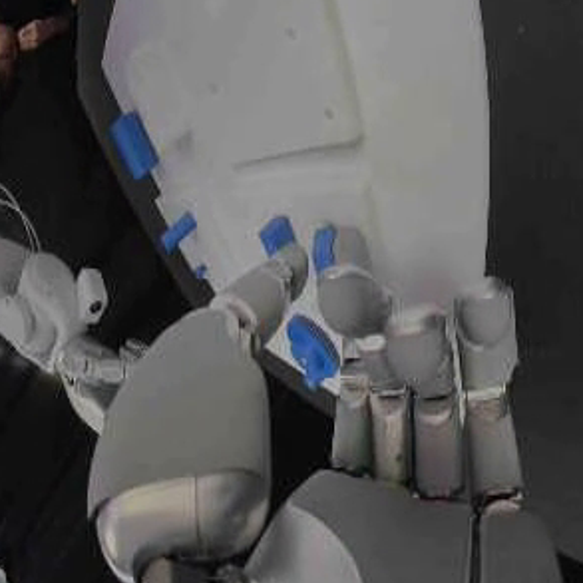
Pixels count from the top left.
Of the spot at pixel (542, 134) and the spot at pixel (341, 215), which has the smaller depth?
the spot at pixel (542, 134)

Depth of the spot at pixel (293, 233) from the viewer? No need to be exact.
0.17 m

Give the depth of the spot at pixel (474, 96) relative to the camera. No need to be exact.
0.07 m

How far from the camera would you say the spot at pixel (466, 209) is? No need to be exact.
0.09 m

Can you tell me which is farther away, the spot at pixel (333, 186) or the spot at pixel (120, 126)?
the spot at pixel (120, 126)

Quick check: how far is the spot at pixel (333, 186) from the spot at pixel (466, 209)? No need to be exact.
0.06 m

